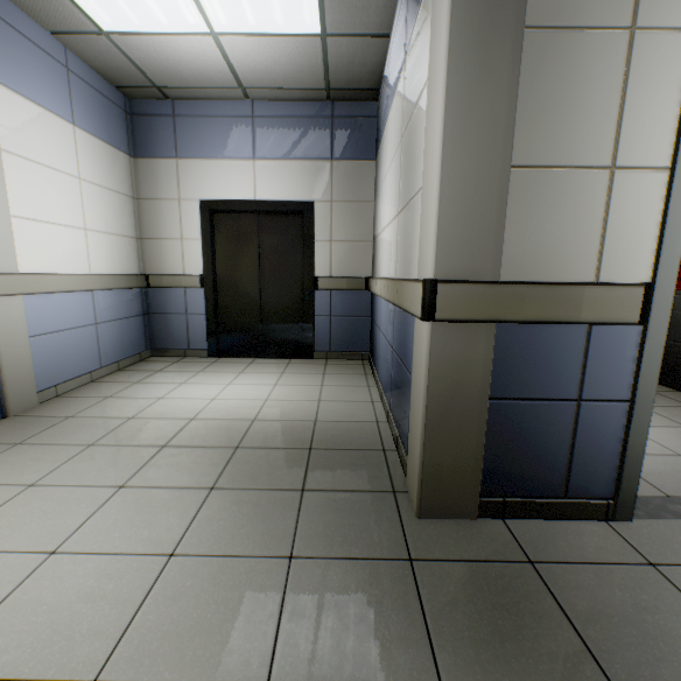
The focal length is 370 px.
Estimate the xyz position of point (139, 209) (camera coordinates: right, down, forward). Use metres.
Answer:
(-2.66, -1.72, 4.95)

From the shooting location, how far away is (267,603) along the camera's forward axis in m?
1.32

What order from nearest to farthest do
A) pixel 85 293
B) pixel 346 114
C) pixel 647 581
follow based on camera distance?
pixel 647 581 < pixel 85 293 < pixel 346 114

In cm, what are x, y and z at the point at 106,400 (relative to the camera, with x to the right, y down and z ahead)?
(-216, 56, 342)

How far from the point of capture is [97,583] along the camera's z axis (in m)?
1.39

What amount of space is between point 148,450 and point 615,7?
10.6 feet

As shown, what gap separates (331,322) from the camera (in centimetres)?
520

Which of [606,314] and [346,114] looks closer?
[606,314]

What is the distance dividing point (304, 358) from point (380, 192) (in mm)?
2380

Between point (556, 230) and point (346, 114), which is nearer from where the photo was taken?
point (556, 230)

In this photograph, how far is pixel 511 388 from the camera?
172 centimetres

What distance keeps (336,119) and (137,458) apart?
4454 millimetres

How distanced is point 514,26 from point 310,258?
3722 mm

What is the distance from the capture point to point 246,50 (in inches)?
145

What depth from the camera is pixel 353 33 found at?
341 centimetres

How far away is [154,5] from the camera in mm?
3088

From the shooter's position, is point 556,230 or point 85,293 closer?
point 556,230

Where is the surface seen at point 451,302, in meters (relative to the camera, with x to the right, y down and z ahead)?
(0.48, -0.16, 1.61)

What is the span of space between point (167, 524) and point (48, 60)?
4238mm

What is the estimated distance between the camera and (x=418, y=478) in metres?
1.78

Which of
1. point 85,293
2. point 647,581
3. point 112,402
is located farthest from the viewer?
point 85,293

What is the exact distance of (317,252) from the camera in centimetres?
504

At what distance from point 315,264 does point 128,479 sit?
358cm
